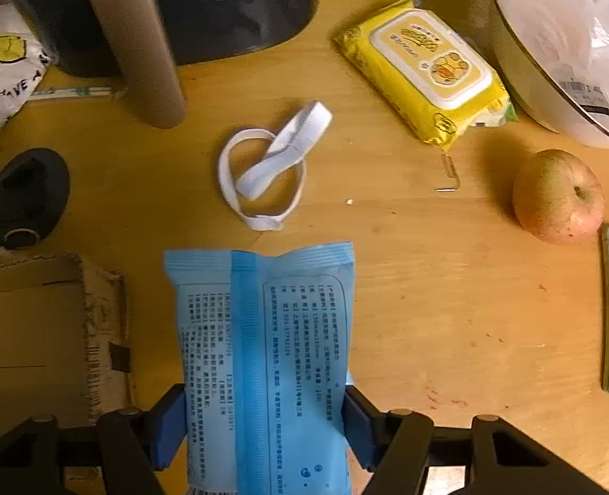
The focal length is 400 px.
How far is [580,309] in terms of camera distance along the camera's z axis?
0.229m

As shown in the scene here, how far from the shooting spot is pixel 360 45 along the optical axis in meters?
0.238

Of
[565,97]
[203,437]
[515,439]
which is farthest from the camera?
[565,97]

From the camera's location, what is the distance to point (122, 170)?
22.2cm

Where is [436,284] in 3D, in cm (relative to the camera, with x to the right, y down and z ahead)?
(7.7, 1.9, 22.1)

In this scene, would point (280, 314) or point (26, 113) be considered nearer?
point (280, 314)

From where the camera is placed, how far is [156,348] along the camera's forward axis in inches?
7.85

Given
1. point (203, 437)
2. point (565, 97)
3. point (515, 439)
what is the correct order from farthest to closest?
1. point (565, 97)
2. point (203, 437)
3. point (515, 439)

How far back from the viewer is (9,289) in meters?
0.194

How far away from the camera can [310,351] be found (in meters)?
0.120

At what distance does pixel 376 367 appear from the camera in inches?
8.13

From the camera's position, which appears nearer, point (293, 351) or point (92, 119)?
point (293, 351)

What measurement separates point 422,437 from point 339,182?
0.558 feet

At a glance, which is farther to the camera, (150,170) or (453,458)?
(150,170)

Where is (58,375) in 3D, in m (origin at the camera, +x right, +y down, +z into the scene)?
(-0.145, 0.072, 0.191)

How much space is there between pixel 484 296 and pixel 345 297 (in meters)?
0.135

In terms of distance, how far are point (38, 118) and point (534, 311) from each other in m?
0.361

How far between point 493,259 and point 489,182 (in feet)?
0.171

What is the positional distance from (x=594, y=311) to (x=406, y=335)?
0.515 feet

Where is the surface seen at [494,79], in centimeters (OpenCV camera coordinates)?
(13.0, -11.8, 23.2)

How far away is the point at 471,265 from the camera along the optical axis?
22.7cm

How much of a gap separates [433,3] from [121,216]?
0.298 meters

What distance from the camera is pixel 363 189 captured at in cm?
23.0
